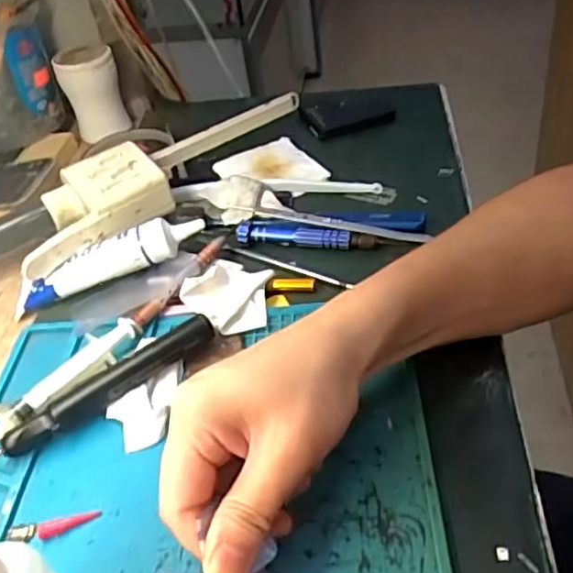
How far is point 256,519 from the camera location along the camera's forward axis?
265mm

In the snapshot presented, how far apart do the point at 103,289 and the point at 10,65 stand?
10.04 inches

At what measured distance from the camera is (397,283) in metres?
0.305

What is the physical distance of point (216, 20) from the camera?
118.1cm

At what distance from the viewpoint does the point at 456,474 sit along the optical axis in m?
0.310

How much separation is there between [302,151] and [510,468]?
33.1cm

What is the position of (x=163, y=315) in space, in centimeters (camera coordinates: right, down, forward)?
(-8.0, 1.8, 41.5)

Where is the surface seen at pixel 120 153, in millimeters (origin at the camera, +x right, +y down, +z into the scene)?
(-128, -103, 484)

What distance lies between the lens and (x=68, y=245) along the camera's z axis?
17.40 inches

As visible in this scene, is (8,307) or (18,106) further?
(18,106)

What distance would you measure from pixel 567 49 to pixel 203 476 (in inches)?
39.30

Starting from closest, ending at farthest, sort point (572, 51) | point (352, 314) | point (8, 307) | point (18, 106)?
1. point (352, 314)
2. point (8, 307)
3. point (18, 106)
4. point (572, 51)

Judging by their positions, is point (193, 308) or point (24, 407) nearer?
point (24, 407)

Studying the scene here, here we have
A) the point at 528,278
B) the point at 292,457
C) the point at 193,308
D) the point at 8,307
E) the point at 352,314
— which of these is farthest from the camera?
the point at 8,307

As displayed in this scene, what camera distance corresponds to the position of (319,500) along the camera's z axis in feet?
1.001

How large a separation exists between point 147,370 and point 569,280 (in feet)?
0.820

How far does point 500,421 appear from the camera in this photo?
0.330 metres

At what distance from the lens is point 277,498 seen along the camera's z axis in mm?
267

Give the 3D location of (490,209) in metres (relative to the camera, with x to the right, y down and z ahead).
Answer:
(0.120, -0.045, 0.356)

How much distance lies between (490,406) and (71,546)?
0.218 m

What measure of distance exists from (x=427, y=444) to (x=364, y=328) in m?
0.076

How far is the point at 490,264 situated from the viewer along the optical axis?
32.7 centimetres

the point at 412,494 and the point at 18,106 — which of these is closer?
the point at 412,494
